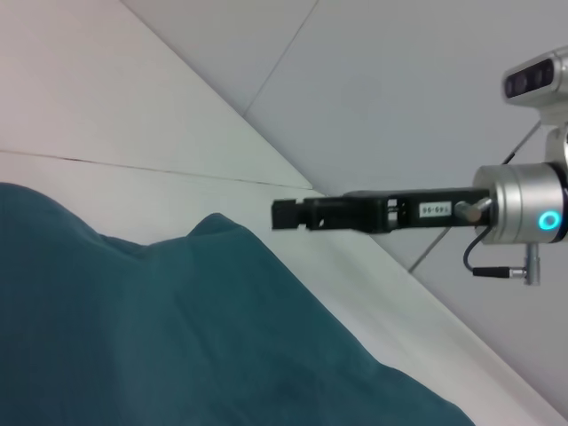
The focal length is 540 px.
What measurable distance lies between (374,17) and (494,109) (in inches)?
8.93

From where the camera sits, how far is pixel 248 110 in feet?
3.040

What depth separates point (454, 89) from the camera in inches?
29.70

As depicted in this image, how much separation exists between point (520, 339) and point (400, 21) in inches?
18.62

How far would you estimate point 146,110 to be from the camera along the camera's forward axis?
2.134ft

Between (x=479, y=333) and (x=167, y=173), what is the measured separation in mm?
482

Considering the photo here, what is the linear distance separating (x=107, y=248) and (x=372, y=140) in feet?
1.833

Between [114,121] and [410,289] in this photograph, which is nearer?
[114,121]

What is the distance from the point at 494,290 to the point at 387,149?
0.248 m

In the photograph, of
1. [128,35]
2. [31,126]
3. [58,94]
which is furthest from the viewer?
[128,35]

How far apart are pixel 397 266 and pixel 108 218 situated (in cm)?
48.1

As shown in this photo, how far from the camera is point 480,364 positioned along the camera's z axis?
0.648 m

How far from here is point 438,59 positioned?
2.506 feet

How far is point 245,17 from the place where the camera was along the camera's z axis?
0.921 metres

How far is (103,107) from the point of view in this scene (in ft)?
1.874

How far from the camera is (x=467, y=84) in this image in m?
0.746

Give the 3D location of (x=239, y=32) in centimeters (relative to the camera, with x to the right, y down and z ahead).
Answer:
(-6.7, -31.5, 92.8)

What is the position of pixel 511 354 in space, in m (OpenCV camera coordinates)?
(0.310, 0.184, 0.726)

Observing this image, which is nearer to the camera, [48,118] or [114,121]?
[48,118]

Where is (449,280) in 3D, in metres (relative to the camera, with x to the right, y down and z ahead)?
(0.242, 0.089, 0.767)

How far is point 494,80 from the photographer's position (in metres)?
0.729

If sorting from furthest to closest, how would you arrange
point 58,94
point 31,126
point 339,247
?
point 339,247 > point 58,94 > point 31,126

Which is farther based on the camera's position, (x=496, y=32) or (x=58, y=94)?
(x=496, y=32)
